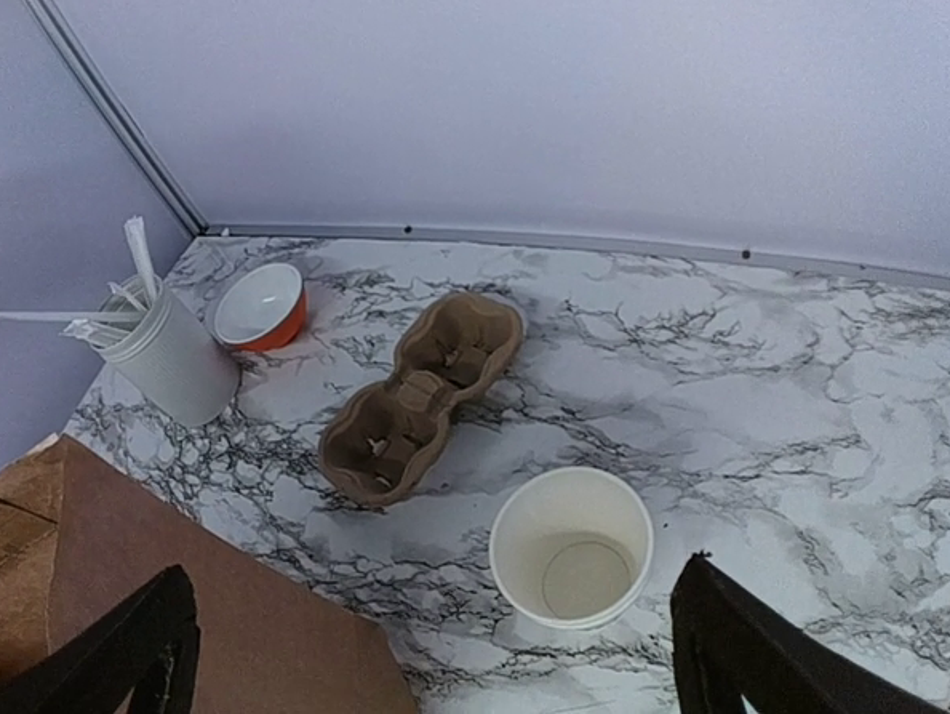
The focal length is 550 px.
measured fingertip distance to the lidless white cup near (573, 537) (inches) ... 11.5
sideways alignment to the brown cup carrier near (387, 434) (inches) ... left: 1.5
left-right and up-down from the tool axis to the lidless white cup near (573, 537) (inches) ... right: 3.9 / down: 7.7
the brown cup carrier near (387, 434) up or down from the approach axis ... down
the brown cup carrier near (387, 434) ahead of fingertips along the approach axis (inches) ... 13.3
